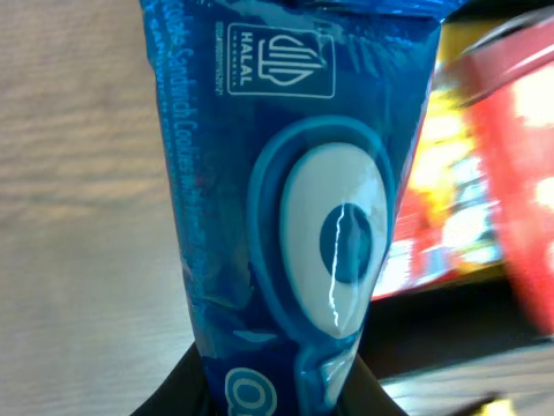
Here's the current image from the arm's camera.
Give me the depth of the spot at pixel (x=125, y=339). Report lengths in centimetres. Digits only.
25.9
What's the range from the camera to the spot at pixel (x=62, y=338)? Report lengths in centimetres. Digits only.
25.8
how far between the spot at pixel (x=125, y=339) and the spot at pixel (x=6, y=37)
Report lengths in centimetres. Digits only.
22.2
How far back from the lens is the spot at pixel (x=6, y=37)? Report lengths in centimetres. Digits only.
24.8
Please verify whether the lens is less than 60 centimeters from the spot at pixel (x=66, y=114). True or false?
True
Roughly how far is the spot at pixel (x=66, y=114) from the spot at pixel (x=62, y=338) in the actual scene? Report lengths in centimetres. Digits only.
15.5
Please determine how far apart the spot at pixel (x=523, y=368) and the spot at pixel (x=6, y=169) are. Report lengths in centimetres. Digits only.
38.5
